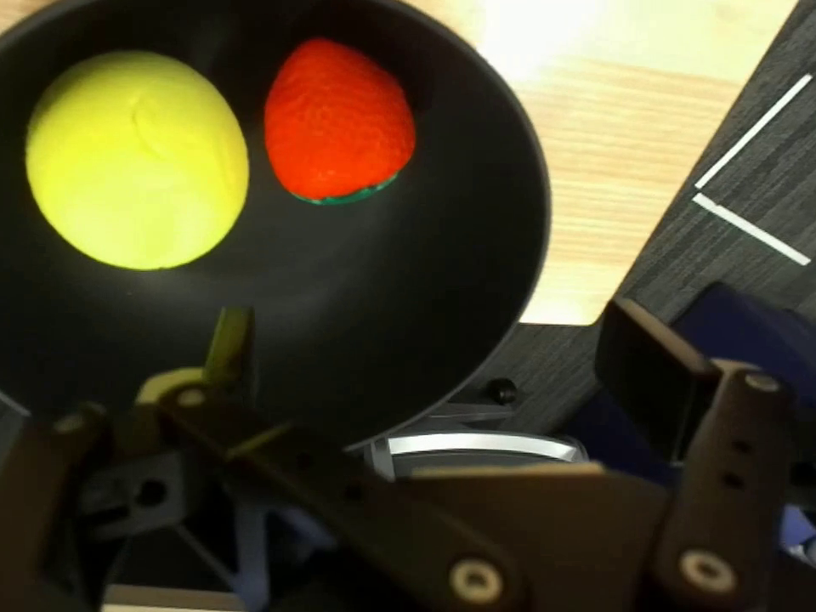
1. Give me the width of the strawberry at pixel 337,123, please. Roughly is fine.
about 42 millimeters
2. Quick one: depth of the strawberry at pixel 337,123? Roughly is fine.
about 169 millimeters
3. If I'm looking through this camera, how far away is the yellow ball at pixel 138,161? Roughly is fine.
about 145 millimeters
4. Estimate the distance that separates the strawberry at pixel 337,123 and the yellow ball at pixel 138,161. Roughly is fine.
about 55 millimeters
